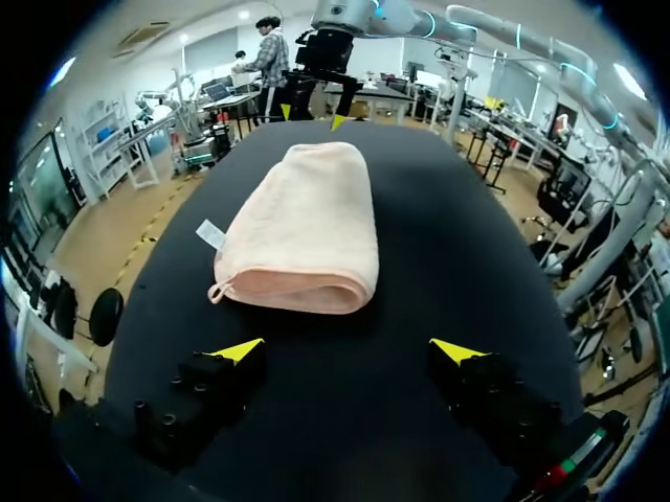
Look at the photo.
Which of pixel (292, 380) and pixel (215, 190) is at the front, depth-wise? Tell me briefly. Should be pixel (292, 380).
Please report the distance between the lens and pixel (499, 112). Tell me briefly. Pixel (499, 112) sits about 142.2 cm away.
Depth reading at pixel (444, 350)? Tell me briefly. Maybe 8.9 cm.
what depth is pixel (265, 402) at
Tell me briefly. Maybe 16.6 cm.
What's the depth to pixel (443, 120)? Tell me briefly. About 270.5 cm from the camera.
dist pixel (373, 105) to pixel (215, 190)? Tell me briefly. Roughly 310.1 cm.
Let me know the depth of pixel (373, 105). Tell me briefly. Somewhere near 259.4 cm.
